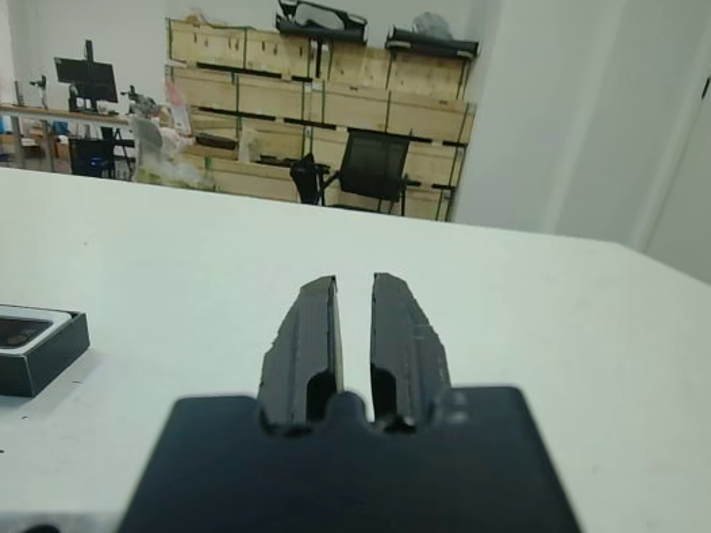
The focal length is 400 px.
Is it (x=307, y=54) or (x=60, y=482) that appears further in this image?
(x=307, y=54)

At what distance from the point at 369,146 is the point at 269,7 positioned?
1.477 m

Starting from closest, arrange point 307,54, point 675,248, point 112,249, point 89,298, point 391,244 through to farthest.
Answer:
1. point 89,298
2. point 112,249
3. point 391,244
4. point 675,248
5. point 307,54

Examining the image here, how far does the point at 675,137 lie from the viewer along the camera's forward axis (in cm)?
255.1

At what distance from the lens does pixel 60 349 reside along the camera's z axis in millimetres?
196

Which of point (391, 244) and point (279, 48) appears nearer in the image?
point (391, 244)

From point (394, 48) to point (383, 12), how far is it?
1.290 feet

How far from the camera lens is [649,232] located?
8.840 ft

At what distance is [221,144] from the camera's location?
10.057 ft

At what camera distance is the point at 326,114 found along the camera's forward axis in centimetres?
294.9

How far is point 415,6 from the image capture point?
309.7 centimetres

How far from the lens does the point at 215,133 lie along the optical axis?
3.042 m

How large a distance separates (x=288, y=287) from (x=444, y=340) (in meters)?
0.143

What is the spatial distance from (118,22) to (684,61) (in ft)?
13.376

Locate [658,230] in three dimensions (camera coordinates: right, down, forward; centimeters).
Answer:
(197.1, -23.1, 261.5)

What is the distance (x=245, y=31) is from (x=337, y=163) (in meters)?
1.057

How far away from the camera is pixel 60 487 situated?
13.4 centimetres

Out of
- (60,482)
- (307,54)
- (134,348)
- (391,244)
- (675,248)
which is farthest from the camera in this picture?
(307,54)

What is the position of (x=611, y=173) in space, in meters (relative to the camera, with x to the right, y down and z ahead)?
(1.668, -0.599, 2.662)

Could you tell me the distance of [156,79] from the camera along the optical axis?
347.0 centimetres

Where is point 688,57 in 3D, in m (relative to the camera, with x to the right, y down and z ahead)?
(1.984, -1.243, 2.440)

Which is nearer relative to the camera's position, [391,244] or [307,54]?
[391,244]

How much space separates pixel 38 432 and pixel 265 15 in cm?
367.8
